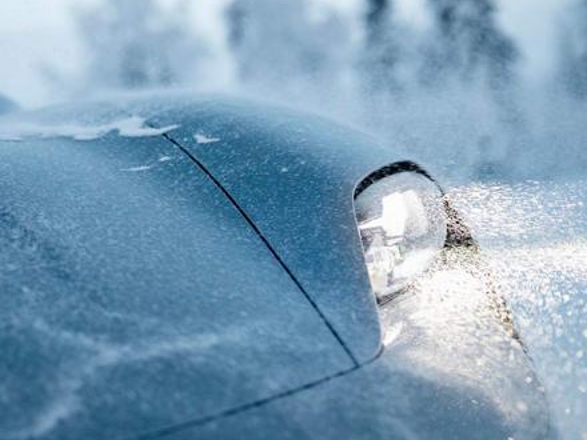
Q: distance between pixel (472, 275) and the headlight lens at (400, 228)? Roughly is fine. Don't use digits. Thirteen centimetres
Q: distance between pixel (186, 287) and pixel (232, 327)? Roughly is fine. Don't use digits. Nine centimetres
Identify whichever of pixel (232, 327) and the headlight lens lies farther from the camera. The headlight lens
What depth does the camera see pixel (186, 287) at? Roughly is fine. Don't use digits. One hundred forty-nine centimetres
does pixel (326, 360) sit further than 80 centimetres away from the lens Yes
